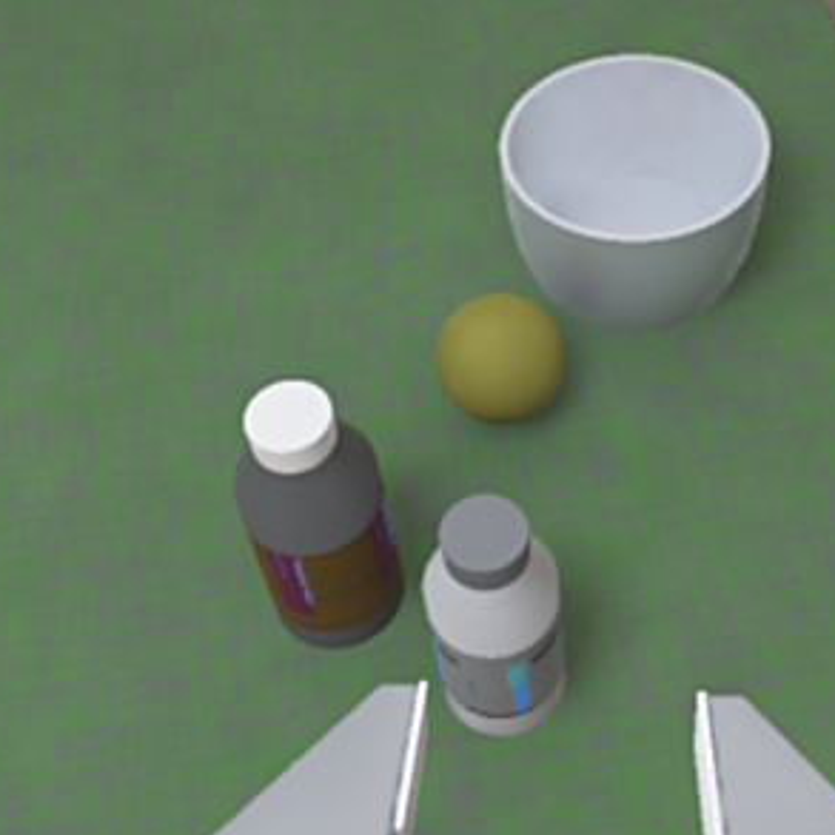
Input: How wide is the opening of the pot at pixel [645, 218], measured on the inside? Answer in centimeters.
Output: Around 11.5 centimeters
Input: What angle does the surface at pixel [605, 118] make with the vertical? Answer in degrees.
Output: Around 6 deg
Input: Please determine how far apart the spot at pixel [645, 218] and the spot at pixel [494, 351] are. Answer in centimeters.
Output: Around 14.6 centimeters
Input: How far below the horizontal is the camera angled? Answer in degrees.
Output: Around 53 deg
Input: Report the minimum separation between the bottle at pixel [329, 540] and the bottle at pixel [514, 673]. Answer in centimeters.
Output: Around 2.8 centimeters
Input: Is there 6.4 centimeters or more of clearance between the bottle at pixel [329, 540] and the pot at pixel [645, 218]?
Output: Yes
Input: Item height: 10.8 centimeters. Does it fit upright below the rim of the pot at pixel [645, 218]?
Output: No
